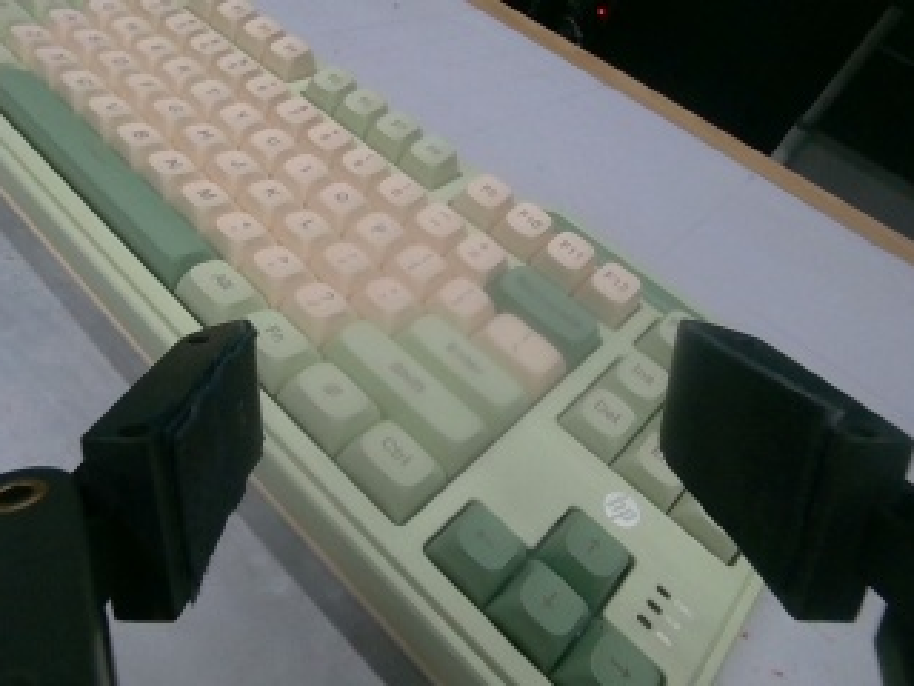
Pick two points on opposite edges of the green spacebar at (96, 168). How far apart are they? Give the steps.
Physical size ≈ 1.6 cm
Endpoints: (74, 190), (112, 155)
Size in the image = √((112 - 74)² + (190 - 155)²) = 52 px
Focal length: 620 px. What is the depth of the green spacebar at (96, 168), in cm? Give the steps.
Depth = focal length · physical size / size in the image = 620 · 1.6 / 52 = 19.1 cm
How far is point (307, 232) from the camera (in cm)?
19.8
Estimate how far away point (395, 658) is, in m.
0.147
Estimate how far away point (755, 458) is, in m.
0.081
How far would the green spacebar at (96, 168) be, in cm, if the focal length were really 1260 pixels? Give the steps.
Depth = focal length · physical size / size in the image = 1260 · 1.6 / 52 = 38.8 cm
